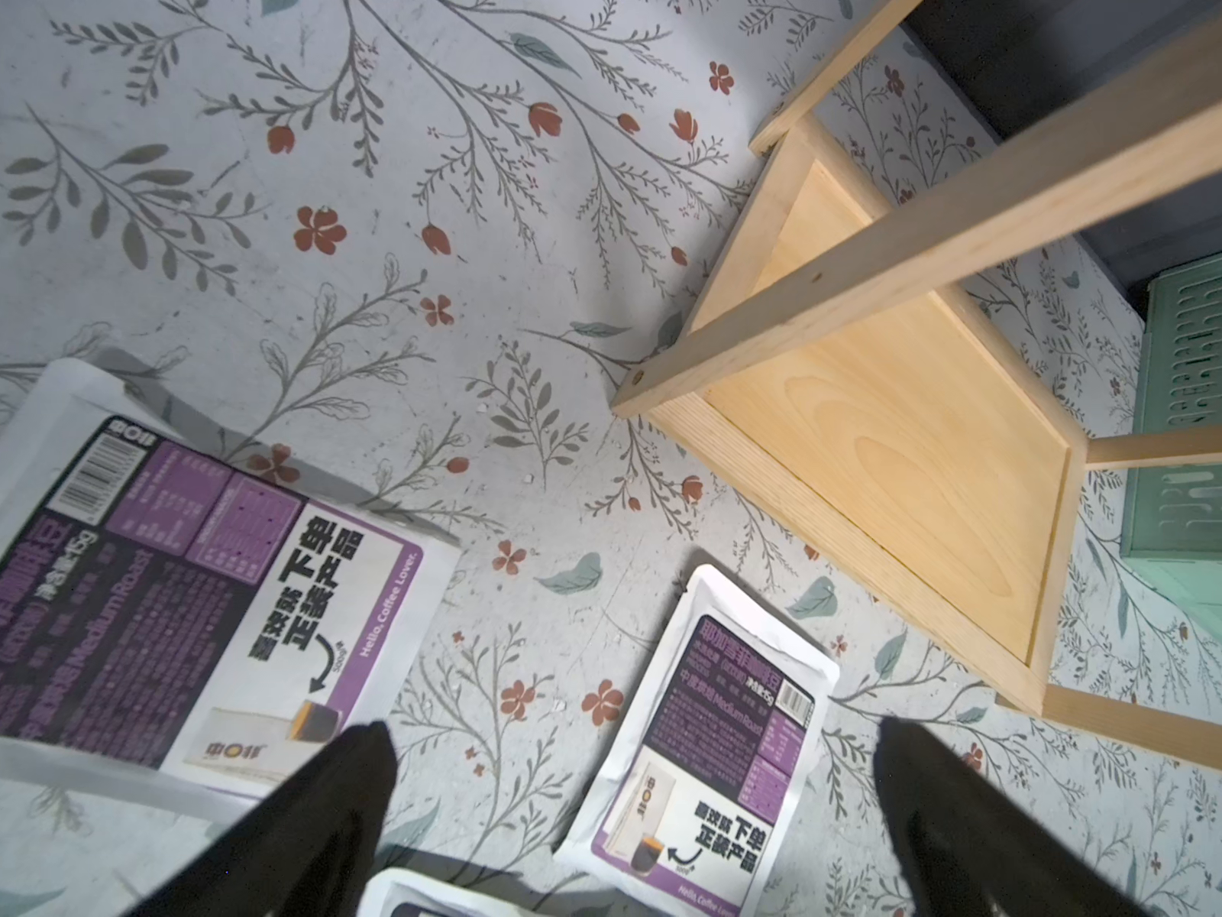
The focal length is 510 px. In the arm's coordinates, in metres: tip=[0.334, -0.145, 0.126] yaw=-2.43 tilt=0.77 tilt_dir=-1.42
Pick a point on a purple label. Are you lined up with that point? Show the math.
Purple label: at (181, 479)
Where the gripper would land if it went straight down: (493, 647)
Error right in the picture ≈ -0.093 m
Error up in the picture ≈ 0.053 m
Picture right, in the arm's axes = (cos(yaw), sin(yaw)) = (cos(-2.43), sin(-2.43)) = (-0.757, -0.653)
Picture up, in the arm's axes = (-sin(yaw), cos(yaw)) = (0.653, -0.757)
Move = error right × picture right + error up × picture up = -0.093 × (-0.757, -0.653) + 0.053 × (0.653, -0.757) = (0.105, 0.021) m
Goal = tip + move = (0.334, -0.145) + (0.105, 0.021) = (0.439, -0.124) m
Length of the move = √(0.105² + 0.021²) = 0.107 m
Lined up (within 0.02 m)? 0.107 ≥ 0.02, so no
